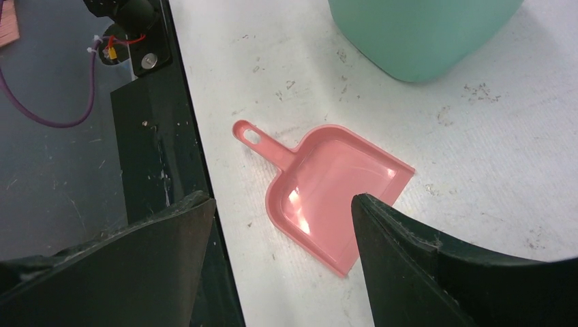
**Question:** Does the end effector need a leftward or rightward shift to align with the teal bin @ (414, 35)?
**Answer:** Right

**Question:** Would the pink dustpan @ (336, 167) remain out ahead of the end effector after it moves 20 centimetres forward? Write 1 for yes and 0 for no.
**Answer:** 0

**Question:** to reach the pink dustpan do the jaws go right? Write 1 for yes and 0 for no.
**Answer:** 1

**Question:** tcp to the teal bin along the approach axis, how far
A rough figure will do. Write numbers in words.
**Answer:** Eighteen centimetres

